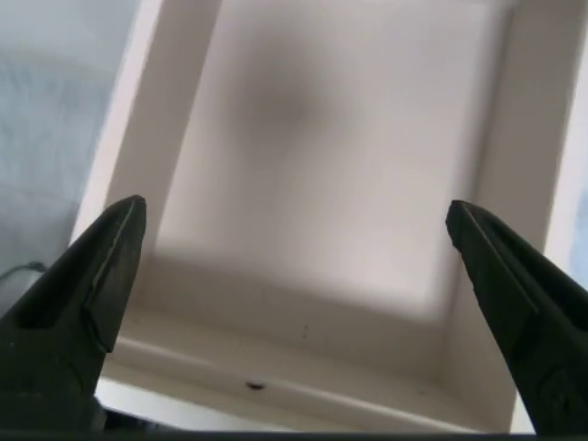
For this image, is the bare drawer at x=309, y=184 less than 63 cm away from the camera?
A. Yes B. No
A
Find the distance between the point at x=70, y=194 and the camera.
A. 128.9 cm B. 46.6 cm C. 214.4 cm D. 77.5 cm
D
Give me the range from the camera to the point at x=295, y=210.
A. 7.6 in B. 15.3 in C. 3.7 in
B
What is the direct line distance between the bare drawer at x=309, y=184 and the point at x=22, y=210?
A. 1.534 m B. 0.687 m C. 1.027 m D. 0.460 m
B
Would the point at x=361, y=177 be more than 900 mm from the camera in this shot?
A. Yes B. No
B
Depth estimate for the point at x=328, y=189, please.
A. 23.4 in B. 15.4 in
B
